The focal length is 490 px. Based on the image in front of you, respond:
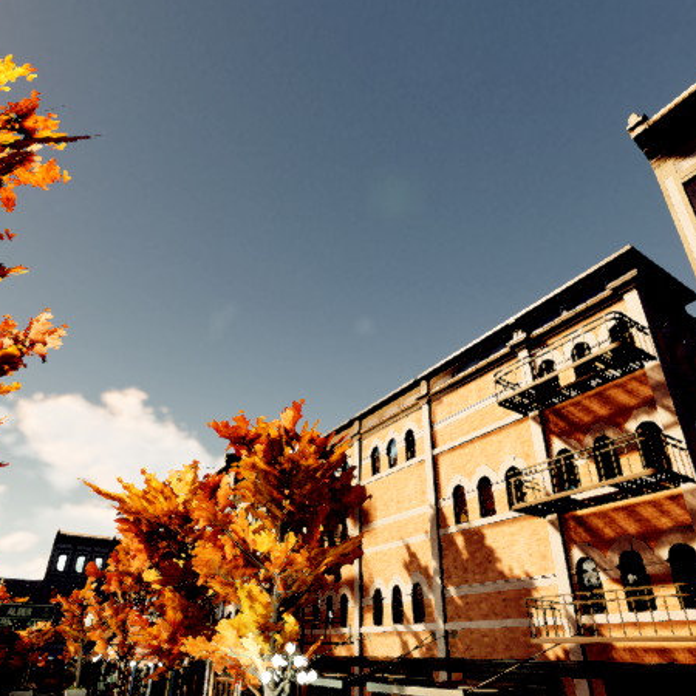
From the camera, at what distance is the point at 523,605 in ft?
36.3

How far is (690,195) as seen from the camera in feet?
33.8

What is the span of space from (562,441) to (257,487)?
323 inches

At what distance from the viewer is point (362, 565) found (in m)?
16.6

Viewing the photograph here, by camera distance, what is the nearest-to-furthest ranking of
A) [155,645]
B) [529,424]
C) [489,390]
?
[529,424] → [489,390] → [155,645]

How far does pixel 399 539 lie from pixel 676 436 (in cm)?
880

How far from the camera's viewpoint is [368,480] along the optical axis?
17.8m

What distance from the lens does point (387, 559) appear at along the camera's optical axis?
51.3 feet

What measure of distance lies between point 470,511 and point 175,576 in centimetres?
1174

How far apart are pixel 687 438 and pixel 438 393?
24.9 feet

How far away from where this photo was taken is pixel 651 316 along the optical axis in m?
11.6

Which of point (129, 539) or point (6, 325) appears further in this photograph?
point (129, 539)

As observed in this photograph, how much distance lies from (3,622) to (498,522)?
23935mm

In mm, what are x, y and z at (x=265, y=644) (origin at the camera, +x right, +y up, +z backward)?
(-2160, -7789, -12136)

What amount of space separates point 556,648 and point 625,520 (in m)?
3.21

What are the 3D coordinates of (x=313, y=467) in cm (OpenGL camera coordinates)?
(-98, -348, -1373)

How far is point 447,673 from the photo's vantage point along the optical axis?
39.4 ft

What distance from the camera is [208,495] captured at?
20.2 meters

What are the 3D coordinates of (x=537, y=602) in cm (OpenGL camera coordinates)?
(437, -591, -1081)

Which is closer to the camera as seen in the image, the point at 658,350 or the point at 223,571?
the point at 658,350

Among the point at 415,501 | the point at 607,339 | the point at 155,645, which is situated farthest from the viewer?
the point at 155,645

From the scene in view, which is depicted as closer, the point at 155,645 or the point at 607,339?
the point at 607,339

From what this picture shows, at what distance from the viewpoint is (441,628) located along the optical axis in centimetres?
1263
